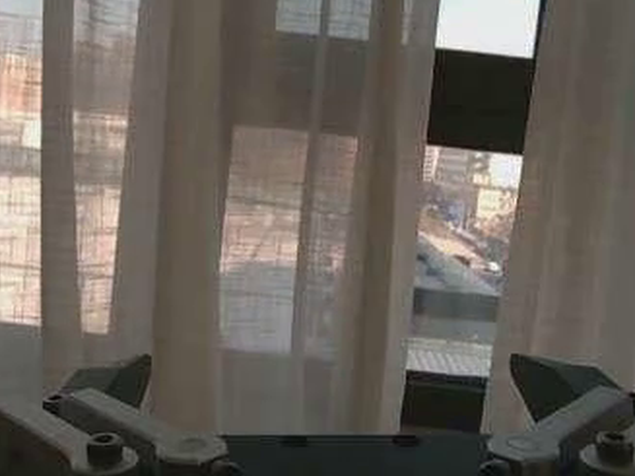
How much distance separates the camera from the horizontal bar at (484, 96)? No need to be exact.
Roughly 1.4m.
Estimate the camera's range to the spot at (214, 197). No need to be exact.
Roughly 1.3m.
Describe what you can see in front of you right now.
I'm facing a window covered by sheer, light-coloured curtains, with a gap between them on the right. Through the gap there are dark window frame parts and a bright outdoor view with buildings. The dark jaws and metal linkages of my gripper show along the bottom of the view.
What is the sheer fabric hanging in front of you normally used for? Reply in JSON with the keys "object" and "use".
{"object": "curtain", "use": "covering a window to soften daylight and give privacy"}
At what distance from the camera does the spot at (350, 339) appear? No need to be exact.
Roughly 1.2m.
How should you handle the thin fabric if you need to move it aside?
Pinch an edge gently and slide it sideways.
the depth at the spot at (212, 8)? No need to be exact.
Roughly 1.3m.
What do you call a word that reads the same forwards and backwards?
A palindrome.
